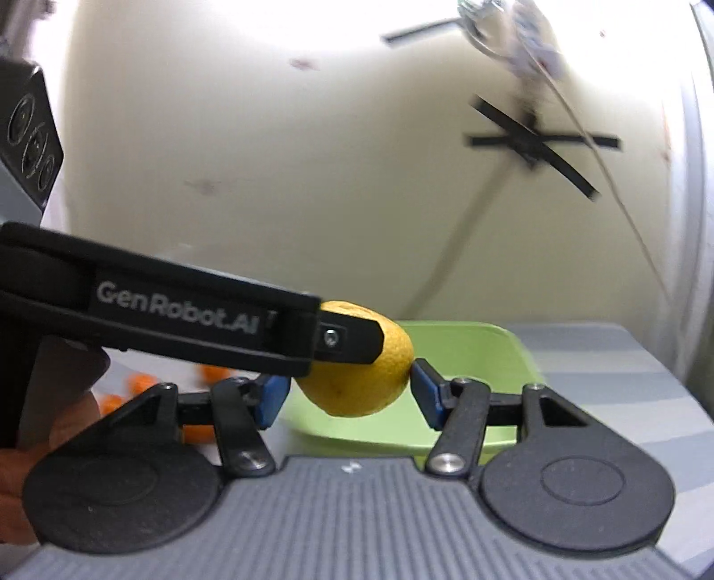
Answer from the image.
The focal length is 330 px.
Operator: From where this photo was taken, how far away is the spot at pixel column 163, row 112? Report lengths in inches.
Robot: Somewhere near 19.4 in.
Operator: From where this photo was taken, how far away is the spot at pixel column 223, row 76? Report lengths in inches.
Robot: Somewhere near 17.4 in.
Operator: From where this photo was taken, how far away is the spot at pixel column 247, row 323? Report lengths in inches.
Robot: Somewhere near 2.6 in.
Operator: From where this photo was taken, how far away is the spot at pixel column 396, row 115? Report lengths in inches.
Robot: Somewhere near 15.8 in.
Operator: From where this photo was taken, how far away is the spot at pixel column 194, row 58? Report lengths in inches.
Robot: Somewhere near 17.4 in.
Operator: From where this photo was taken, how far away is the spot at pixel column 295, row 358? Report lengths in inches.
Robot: Somewhere near 2.6 in.
